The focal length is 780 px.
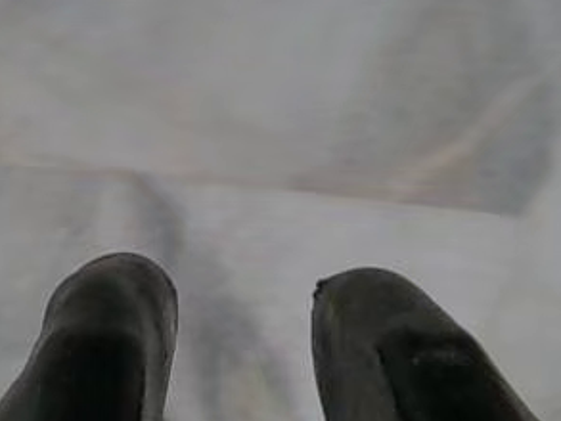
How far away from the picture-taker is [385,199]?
66.1 centimetres

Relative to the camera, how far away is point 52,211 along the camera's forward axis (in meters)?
0.634

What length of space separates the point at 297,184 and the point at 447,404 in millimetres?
591

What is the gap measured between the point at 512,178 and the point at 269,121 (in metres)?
0.209

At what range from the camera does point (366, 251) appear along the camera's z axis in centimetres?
65.6

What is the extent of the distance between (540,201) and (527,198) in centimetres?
1.2

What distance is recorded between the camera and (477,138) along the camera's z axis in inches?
26.48

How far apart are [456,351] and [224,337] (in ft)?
1.894

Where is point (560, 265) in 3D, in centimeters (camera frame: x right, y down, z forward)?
(23.0, 4.6, 66.9)

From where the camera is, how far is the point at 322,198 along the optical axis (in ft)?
2.154

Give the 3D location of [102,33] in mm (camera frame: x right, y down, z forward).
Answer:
(-152, -151, 651)

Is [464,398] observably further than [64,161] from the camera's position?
No

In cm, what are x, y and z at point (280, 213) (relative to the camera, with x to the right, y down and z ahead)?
(-0.2, 0.2, 65.2)

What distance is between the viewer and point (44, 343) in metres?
0.080

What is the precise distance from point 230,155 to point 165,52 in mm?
104

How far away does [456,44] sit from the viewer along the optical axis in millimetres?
680

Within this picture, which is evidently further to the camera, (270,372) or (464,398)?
(270,372)

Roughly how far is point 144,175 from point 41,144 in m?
0.091

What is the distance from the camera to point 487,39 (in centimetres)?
68.4

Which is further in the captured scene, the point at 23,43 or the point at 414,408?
the point at 23,43

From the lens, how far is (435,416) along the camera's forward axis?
2.54 inches
